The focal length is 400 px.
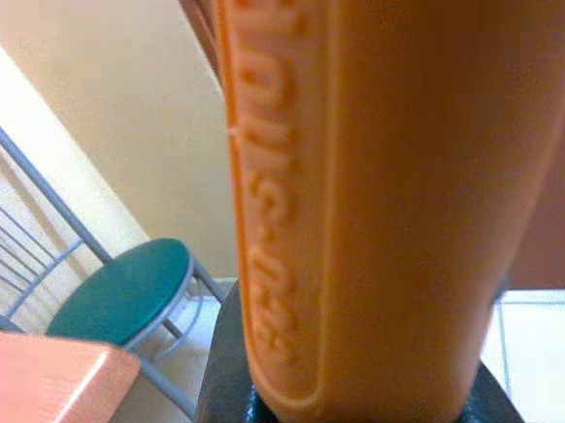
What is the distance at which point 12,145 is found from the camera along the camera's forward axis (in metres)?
0.92

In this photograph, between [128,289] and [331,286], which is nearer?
[331,286]

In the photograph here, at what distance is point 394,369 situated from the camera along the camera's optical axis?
2.42 inches

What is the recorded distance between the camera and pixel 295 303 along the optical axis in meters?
0.06

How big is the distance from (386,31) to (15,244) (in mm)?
1129

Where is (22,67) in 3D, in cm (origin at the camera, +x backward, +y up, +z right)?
(-96.1, 35.0, -63.0)

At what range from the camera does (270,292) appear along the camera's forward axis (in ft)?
0.21

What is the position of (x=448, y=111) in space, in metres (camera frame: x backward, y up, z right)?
(-0.045, 0.012, 0.020)

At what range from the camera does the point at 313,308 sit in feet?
0.20

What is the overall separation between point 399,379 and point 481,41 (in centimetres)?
5.0

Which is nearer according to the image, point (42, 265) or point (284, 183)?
point (284, 183)

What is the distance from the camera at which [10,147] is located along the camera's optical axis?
0.92 meters

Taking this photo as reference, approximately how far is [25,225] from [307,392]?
1.11 meters

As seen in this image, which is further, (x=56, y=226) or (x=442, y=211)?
(x=56, y=226)

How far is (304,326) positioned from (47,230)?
1.13 m

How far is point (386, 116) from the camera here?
0.05 metres

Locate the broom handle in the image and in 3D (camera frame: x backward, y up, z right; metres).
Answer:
(365, 164), at (-0.050, 0.006, 0.011)

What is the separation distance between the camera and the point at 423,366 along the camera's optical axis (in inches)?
2.41
